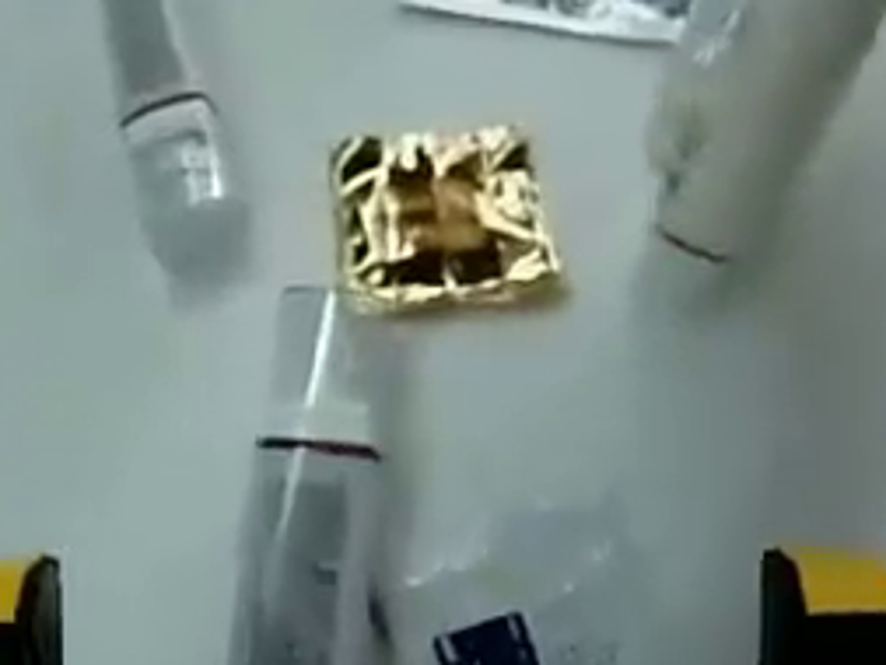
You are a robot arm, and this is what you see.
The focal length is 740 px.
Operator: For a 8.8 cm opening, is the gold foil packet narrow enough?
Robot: yes
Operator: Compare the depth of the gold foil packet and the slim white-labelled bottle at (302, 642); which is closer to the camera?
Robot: slim white-labelled bottle
